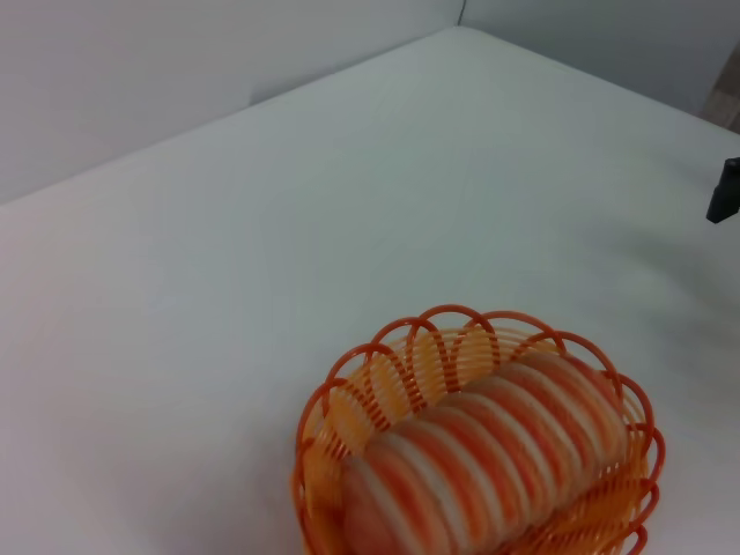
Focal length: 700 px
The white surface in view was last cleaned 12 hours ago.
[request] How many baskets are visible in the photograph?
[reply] There is one basket visible.
[request] How far apart, point to point, are the basket at (348, 405) and the surface at (376, 206)?
[reply] 22 centimetres
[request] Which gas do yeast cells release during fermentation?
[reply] Carbon dioxide
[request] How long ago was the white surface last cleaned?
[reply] 12 hours ago
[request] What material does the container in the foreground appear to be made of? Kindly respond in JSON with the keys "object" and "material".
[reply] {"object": "container", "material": "plastic"}
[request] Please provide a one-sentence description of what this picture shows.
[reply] The picture shows an orange woven basket holding a rounded, striped item resembling a loaf of bread, placed on a plain white surface, with a small part of a dark object visible at the right edge.
